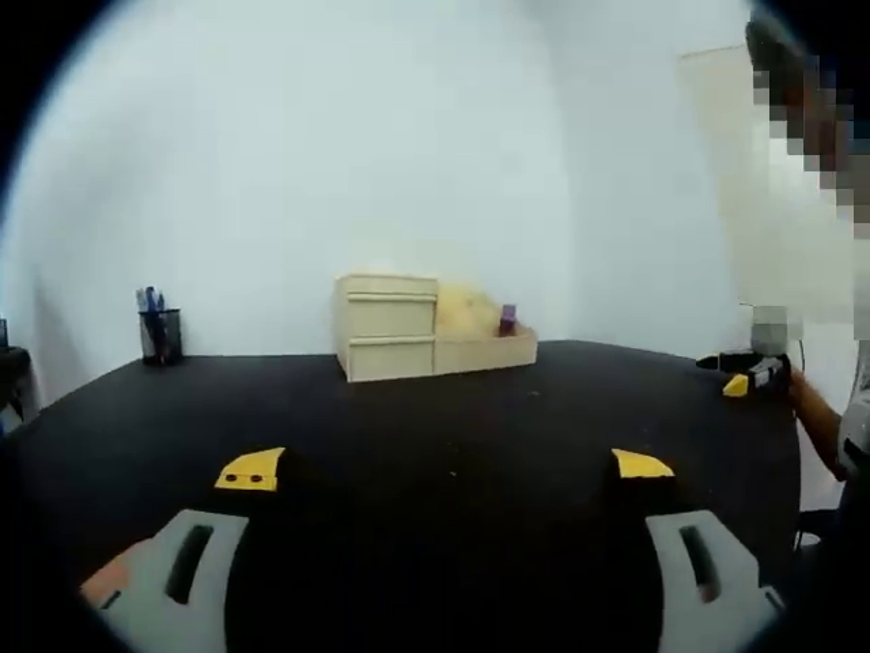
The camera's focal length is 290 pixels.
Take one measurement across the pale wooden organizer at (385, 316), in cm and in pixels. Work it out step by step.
Real size ≈ 14.3 cm
Opposite edges: (431, 278), (438, 373)
Size in pixels = √((438 - 431)² + (373 - 278)²) = 95 px
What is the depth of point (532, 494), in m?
0.15
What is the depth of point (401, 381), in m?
0.40
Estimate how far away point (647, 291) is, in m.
0.64
